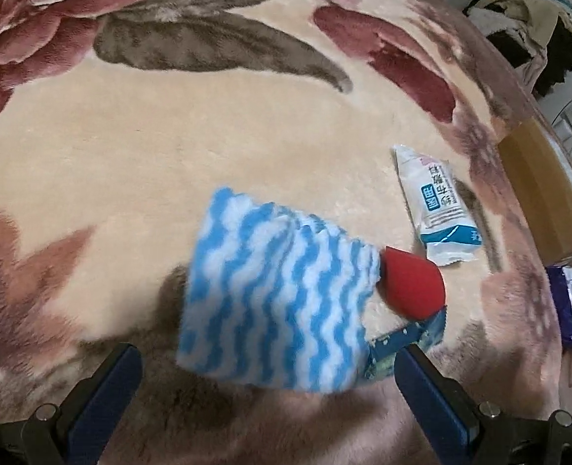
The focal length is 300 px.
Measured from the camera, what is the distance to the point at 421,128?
255 millimetres

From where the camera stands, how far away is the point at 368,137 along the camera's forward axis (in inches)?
9.04

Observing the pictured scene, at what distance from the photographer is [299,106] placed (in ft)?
0.759

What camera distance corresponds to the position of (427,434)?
74mm

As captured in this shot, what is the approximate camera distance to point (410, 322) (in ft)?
0.586

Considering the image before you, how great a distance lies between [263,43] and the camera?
26.5 cm

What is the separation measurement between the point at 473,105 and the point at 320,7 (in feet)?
0.836

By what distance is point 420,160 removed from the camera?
213 millimetres

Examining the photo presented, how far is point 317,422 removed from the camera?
14.7 cm

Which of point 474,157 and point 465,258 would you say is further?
point 474,157

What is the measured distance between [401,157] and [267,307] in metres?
0.159

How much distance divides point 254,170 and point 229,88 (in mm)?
91

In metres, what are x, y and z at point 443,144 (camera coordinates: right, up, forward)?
(0.153, 0.089, 0.261)

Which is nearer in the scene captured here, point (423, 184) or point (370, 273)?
point (370, 273)

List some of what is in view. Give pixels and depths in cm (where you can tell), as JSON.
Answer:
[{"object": "floral blanket", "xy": [125, 168], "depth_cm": 18.9}, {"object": "white sachet", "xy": [436, 203], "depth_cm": 20.3}, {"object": "blue foil packet", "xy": [408, 341]}, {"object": "red teardrop sponge", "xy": [413, 287], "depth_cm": 17.2}, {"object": "blue-and-white wavy cloth", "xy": [273, 297], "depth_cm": 13.7}]

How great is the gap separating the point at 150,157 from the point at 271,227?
125mm

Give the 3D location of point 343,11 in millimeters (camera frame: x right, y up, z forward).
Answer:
(89, 332, 362)
